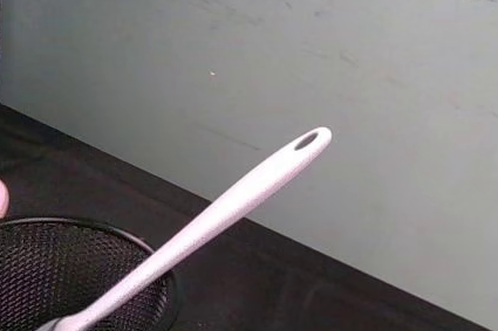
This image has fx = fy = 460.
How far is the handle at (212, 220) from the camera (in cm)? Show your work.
Real size ≈ 13.6 cm
Edge pixels: (84, 321), (328, 130)
Size in pixels = sqrt((328 - 84)^2 + (321 - 130)^2) = 310 px
Distance = focal length * real size / size in pixels = 460 * 13.6 / 310 = 20.2 cm
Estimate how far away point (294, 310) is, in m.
0.36
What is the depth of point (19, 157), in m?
0.42
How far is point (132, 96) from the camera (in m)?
0.80
